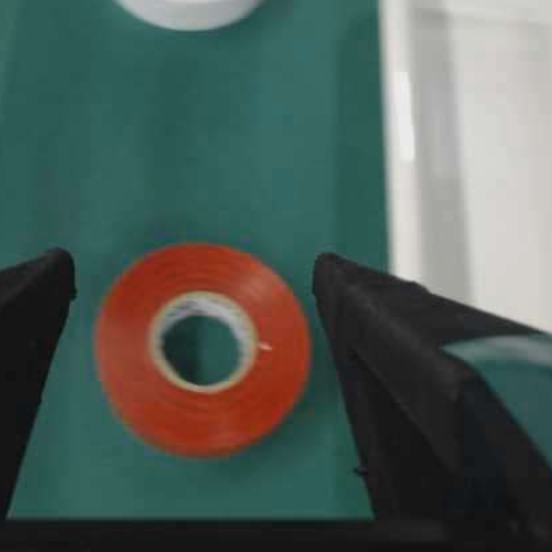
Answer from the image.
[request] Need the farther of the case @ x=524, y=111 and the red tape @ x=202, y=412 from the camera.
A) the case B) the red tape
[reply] A) the case
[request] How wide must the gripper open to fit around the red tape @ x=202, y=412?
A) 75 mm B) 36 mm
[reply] A) 75 mm
